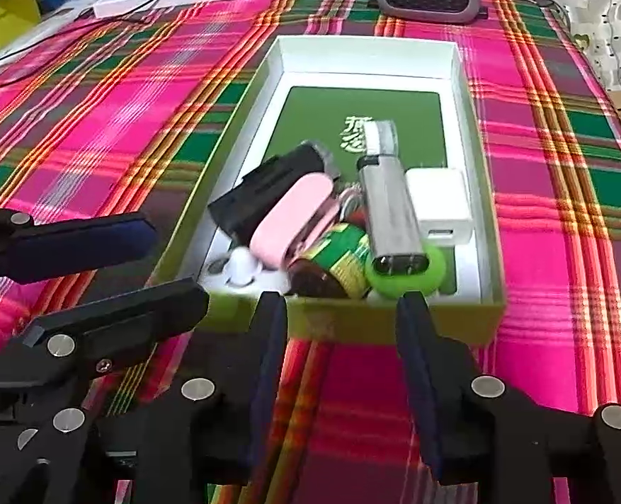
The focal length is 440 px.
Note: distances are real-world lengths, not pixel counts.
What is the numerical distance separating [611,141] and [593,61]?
0.551 m

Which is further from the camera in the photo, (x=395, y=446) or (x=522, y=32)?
(x=522, y=32)

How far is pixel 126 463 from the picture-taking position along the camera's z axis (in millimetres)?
70

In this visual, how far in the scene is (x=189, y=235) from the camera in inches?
8.22

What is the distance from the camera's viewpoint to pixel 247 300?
0.571 feet

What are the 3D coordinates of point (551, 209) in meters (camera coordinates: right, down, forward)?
(0.140, -0.022, 0.225)

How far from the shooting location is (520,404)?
7.3 cm

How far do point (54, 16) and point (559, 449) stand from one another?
94.3cm

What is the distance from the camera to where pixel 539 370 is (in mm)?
168

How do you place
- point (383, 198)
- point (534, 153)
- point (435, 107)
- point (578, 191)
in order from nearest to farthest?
point (383, 198)
point (578, 191)
point (534, 153)
point (435, 107)

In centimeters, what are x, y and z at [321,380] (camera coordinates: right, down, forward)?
(0.4, 5.5, 18.1)

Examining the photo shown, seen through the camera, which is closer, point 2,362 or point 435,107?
point 2,362

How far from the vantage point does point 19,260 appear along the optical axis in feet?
0.385

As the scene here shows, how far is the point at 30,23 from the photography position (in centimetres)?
63.1

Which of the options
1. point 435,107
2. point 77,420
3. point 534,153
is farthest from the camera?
point 435,107

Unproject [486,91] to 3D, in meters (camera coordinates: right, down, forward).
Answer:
(0.141, -0.126, 0.311)

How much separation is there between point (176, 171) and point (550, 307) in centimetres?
24.2

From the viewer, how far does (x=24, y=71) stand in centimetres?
46.7

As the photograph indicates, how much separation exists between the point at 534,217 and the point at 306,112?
0.576 feet

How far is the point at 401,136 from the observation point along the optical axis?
279 mm

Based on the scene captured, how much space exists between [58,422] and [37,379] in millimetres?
18

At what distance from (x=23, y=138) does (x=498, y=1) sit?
588 millimetres

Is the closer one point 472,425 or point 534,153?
point 472,425
